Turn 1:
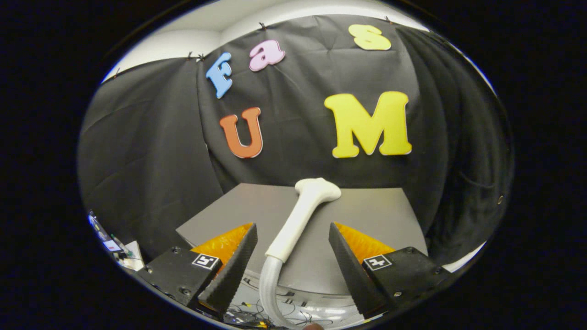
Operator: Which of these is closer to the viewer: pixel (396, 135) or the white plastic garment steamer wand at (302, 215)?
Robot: The white plastic garment steamer wand at (302, 215) is closest.
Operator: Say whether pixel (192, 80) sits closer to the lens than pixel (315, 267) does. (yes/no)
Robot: No.
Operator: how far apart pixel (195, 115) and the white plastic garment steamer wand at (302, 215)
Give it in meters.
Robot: approx 0.954 m
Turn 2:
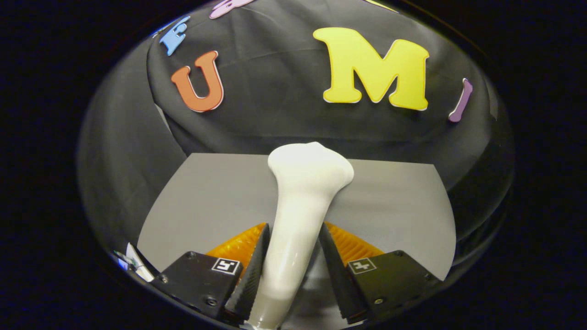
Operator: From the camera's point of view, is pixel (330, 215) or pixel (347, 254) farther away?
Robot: Pixel (330, 215) is further away.
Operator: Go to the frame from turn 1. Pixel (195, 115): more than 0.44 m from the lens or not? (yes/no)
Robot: Yes.
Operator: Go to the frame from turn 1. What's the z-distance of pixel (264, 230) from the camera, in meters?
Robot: It's roughly 0.277 m from the lens.
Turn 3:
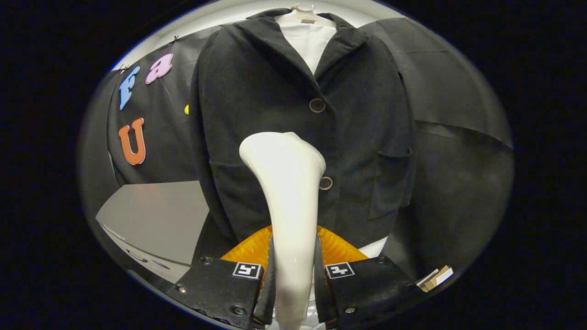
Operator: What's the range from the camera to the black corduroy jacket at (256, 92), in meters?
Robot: I'd estimate 0.156 m.
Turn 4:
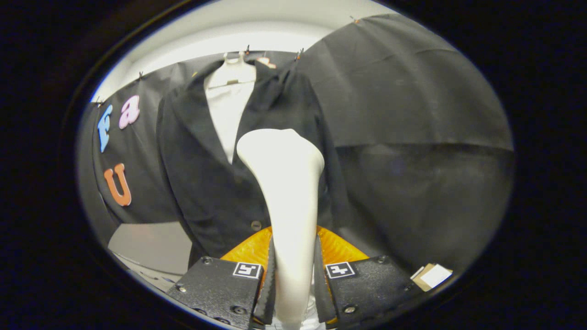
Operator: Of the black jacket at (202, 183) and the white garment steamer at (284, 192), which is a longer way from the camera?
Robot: The black jacket, by depth.
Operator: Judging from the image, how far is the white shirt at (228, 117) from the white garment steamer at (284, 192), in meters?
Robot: I get 0.221 m.
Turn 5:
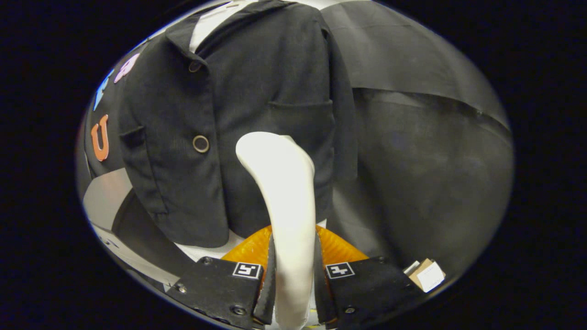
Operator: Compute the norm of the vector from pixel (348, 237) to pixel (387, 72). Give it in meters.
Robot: Best guess: 0.850 m.
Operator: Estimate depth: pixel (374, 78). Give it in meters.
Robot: Maybe 0.336 m.
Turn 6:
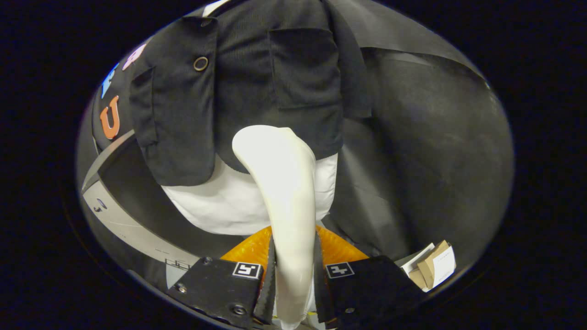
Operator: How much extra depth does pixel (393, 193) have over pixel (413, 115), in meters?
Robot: Roughly 0.201 m.
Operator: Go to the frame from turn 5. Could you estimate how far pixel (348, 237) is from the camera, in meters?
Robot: I'd estimate 0.668 m.
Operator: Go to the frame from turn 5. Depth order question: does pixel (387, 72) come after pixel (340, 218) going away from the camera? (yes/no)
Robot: No.
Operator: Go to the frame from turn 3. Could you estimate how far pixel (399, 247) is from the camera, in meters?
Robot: It's 0.502 m away.
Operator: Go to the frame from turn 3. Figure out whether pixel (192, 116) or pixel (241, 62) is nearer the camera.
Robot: Pixel (241, 62), I think.
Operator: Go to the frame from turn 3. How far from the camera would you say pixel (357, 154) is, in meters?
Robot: Its depth is about 0.201 m.
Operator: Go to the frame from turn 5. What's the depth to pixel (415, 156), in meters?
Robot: Maybe 0.335 m.
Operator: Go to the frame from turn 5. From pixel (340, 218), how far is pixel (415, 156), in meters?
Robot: Approximately 0.520 m.
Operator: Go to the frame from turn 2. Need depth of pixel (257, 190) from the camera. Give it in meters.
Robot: Somewhere near 0.223 m.
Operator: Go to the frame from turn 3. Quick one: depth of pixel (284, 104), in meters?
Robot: Approximately 0.165 m.
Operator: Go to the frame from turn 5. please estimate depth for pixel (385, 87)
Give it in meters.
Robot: Somewhere near 0.324 m.
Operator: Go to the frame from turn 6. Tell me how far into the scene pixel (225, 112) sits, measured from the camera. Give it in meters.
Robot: 0.146 m or so.
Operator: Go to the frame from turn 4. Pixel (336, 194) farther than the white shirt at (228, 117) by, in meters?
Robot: Estimated 0.115 m.
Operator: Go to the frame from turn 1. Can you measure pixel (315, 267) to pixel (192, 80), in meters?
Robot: About 1.199 m apart.
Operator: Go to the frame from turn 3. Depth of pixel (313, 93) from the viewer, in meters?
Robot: I'd say 0.158 m.
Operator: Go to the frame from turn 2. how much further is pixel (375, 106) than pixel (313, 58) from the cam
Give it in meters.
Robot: Estimated 0.085 m.
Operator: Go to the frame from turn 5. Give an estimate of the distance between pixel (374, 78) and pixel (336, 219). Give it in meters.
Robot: ~0.747 m
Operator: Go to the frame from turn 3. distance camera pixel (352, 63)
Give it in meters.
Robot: It's roughly 0.160 m from the lens.
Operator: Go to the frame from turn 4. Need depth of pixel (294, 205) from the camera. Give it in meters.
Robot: Estimated at 0.116 m.
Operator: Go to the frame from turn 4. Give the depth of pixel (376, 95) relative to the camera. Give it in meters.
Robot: 0.406 m or so.
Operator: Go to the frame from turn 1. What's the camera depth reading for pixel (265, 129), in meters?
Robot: I'd say 0.719 m.
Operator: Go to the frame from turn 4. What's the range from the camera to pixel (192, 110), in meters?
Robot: Estimated at 0.203 m.
